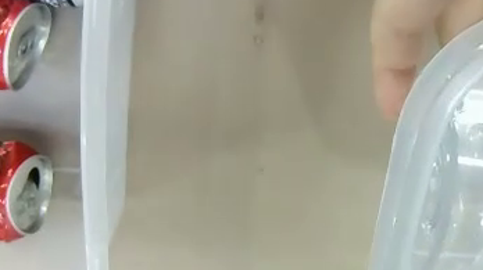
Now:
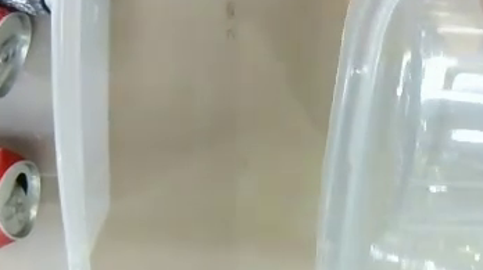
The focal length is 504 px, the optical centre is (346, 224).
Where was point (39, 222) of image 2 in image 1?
[50, 218]
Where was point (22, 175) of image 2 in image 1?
[35, 169]
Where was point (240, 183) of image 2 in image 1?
[258, 189]
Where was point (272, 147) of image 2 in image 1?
[293, 155]
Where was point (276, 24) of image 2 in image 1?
[305, 31]
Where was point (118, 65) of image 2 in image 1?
[140, 63]
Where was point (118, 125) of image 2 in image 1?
[137, 124]
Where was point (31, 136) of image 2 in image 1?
[44, 130]
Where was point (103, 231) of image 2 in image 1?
[115, 230]
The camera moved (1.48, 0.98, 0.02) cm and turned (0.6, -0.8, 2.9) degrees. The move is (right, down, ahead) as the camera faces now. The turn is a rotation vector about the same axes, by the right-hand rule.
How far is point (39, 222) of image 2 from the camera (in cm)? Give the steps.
In image 1: (50, 218)
Lens distortion: too large to triangulate
Depth ≈ 30.7 cm
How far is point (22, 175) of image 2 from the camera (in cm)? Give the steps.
In image 1: (35, 169)
Lens distortion: too large to triangulate
Depth ≈ 27.4 cm
